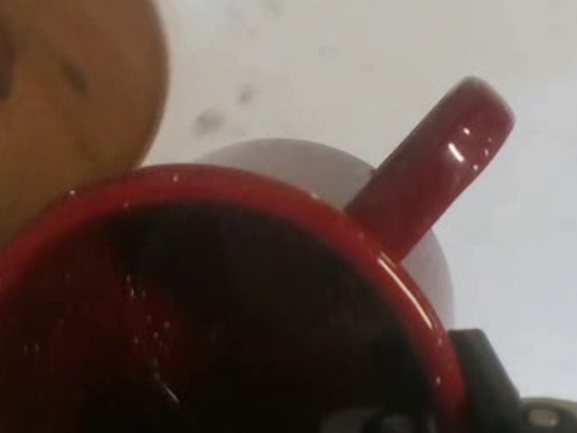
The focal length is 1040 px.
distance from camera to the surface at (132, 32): 41.6 cm
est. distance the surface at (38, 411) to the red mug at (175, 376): 3.8 cm
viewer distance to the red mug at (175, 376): 23.1 cm
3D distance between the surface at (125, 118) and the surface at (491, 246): 15.5 cm
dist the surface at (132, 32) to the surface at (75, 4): 2.5 cm
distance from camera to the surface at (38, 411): 20.1 cm
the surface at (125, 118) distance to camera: 41.3 cm
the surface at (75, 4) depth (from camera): 41.4 cm
